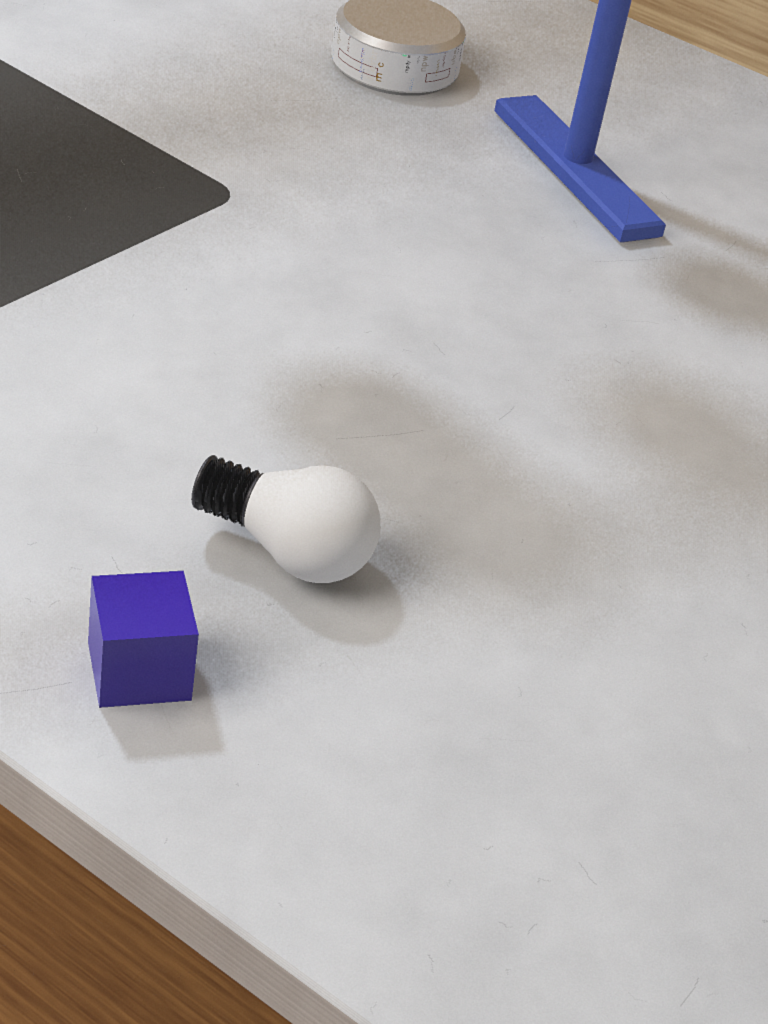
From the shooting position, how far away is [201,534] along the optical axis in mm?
799

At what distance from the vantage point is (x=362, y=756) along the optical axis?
71.0 centimetres

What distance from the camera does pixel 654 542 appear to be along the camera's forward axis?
840 mm

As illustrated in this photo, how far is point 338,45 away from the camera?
1.156m

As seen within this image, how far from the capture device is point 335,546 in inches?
29.67

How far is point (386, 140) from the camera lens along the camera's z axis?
3.626 feet

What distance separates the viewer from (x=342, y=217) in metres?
1.027

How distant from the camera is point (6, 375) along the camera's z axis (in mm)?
868

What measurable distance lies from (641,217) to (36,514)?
1.427 ft

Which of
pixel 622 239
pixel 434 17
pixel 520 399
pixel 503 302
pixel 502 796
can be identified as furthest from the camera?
pixel 434 17

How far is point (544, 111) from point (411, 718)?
0.538m

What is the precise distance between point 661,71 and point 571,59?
6.3cm

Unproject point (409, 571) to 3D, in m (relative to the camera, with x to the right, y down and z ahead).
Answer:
(0.011, 0.026, 0.800)

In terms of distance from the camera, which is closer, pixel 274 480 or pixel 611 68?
pixel 274 480

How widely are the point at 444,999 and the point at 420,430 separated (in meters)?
0.329

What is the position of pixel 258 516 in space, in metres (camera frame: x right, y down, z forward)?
(-0.054, 0.002, 0.766)

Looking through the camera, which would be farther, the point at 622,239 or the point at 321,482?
the point at 622,239
